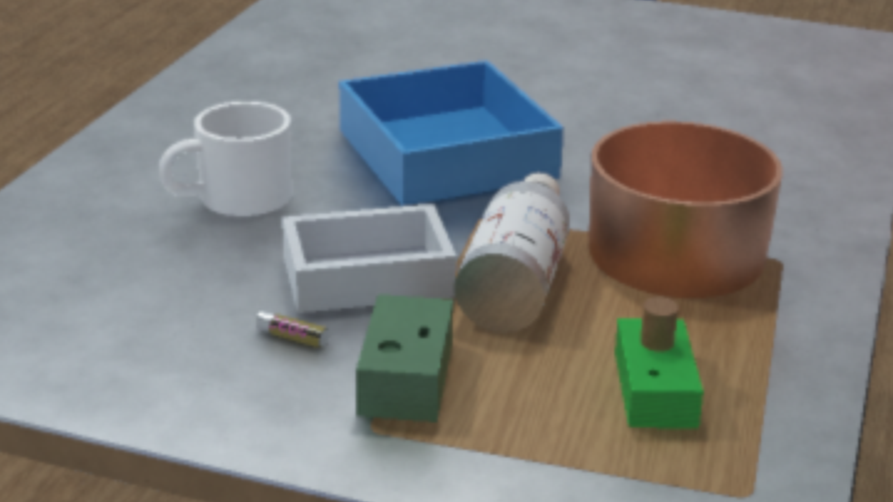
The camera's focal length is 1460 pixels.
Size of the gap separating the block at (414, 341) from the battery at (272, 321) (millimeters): 32
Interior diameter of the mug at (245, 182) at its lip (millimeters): 66
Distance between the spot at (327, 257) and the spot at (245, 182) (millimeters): 101
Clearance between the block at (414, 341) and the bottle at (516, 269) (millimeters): 23
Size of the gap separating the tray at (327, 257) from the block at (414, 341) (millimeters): 43
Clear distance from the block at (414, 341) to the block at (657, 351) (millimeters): 110
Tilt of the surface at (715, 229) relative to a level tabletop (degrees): 88
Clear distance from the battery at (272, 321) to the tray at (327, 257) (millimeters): 21
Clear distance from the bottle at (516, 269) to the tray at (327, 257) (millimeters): 7
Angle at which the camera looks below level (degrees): 30
